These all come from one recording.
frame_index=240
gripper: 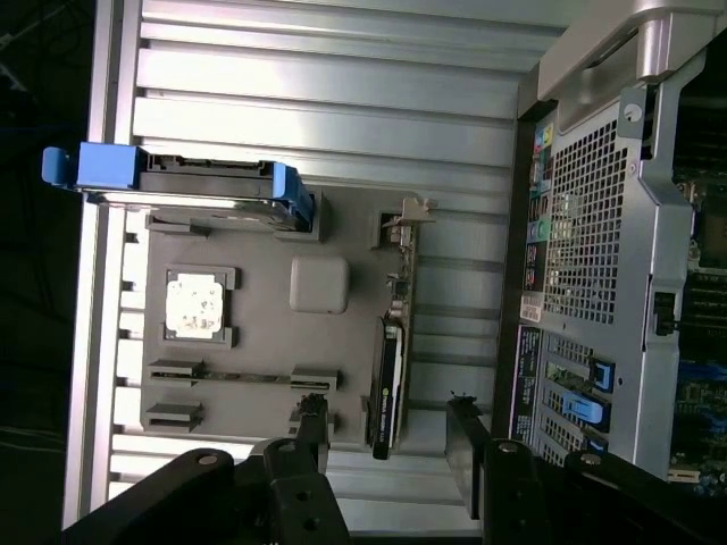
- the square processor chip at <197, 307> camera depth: 348 millimetres
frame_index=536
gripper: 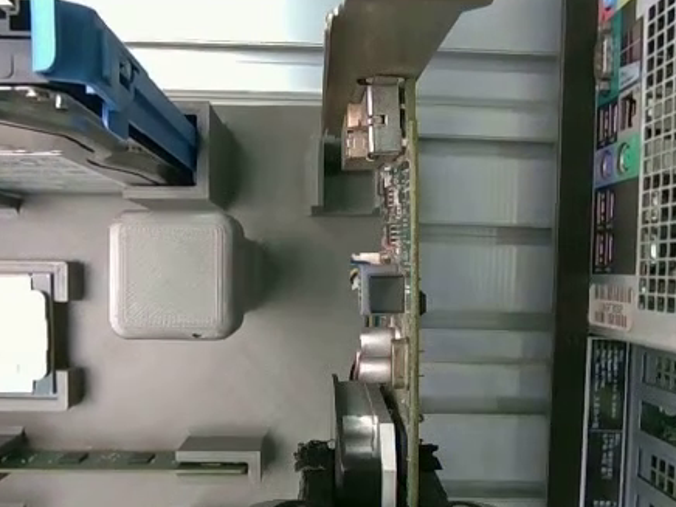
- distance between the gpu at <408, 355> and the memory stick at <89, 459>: 190 millimetres
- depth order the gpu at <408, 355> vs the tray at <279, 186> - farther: the tray
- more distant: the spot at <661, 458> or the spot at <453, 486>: the spot at <453, 486>
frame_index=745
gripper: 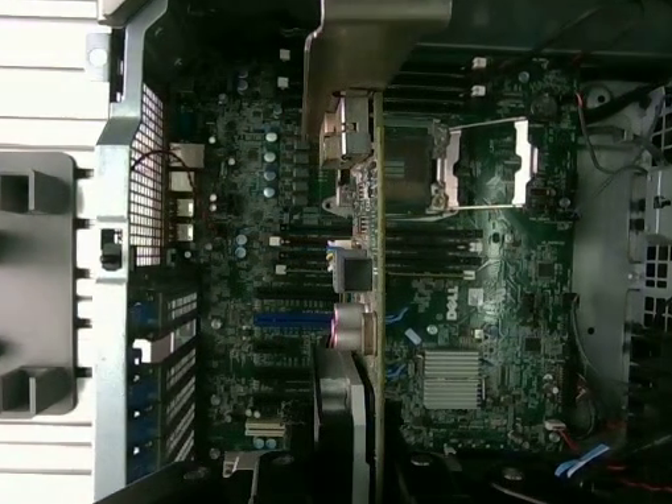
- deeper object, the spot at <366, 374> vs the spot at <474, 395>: the spot at <474, 395>
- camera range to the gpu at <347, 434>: 117 millimetres
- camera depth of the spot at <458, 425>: 403 millimetres
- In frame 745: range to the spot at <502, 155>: 406 millimetres
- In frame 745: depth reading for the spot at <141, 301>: 281 millimetres
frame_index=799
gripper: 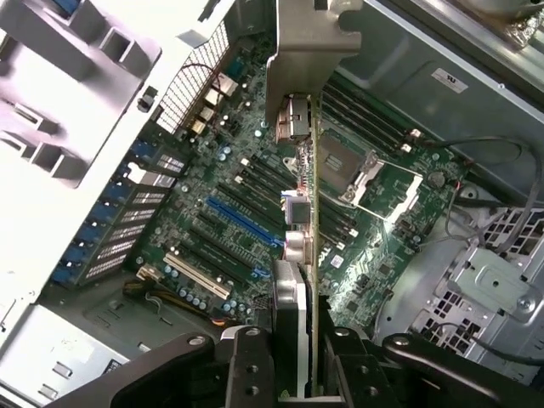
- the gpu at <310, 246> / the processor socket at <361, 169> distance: 286 millimetres
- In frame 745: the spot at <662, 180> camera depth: 331 millimetres
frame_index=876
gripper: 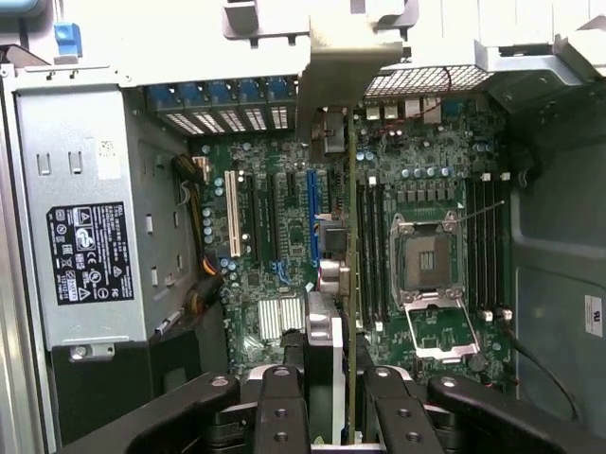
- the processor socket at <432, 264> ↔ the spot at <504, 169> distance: 124 millimetres
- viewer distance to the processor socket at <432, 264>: 394 millimetres
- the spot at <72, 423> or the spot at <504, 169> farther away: the spot at <504, 169>
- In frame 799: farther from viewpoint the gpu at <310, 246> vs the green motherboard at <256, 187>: the green motherboard
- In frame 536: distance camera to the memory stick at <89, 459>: 259 millimetres
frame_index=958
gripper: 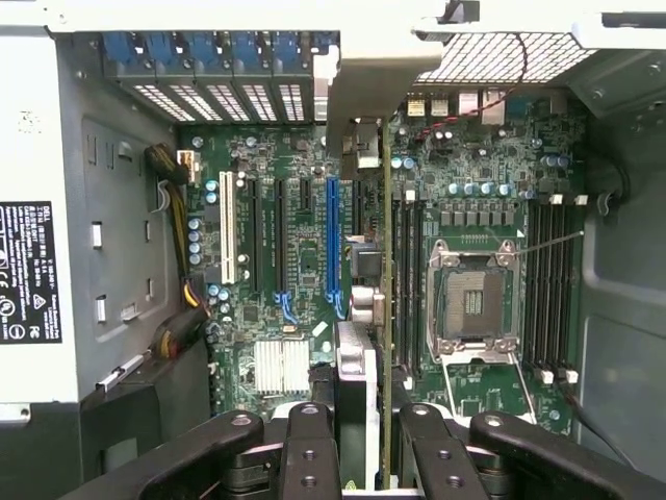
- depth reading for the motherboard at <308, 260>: 332 millimetres
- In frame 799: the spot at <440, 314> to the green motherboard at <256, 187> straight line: 269 millimetres
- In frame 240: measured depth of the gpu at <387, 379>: 291 millimetres
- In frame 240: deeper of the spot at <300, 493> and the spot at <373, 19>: the spot at <373, 19>
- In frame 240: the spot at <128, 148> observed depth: 208 millimetres
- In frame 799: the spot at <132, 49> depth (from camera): 369 millimetres
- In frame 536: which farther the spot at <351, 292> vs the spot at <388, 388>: the spot at <351, 292>
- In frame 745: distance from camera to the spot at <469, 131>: 405 millimetres
